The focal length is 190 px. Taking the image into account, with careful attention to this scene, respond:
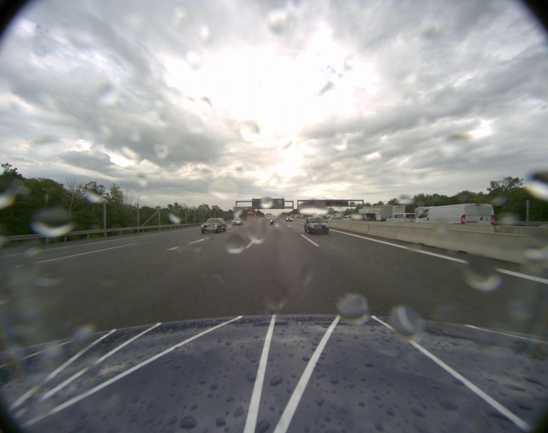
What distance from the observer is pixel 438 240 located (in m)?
8.23

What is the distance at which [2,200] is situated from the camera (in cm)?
3350

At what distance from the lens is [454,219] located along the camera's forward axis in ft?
44.1

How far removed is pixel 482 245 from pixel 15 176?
2487 inches

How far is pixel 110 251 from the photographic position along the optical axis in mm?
10649

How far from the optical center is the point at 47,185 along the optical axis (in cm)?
5353

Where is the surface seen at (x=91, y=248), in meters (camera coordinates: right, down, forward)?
(-11.59, 1.85, 12.17)

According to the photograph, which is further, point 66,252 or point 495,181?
point 495,181

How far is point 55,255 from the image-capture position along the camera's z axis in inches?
384

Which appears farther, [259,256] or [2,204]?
[2,204]

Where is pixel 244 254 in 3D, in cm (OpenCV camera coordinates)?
(-133, 159, 843)

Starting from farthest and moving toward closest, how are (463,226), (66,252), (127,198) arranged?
(127,198) > (463,226) > (66,252)

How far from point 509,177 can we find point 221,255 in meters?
97.6

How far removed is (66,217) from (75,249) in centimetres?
5818

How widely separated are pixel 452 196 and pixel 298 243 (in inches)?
3855

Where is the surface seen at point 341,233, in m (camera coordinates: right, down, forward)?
(5.37, 1.21, 15.53)

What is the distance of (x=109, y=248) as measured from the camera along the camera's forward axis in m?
11.5

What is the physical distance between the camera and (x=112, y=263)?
298 inches

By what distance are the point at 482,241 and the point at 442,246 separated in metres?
1.51

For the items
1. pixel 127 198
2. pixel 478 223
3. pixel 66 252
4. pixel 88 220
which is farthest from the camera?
pixel 127 198

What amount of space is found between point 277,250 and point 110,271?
6253 millimetres

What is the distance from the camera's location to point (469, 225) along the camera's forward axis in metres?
11.3

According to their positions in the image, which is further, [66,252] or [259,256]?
[66,252]
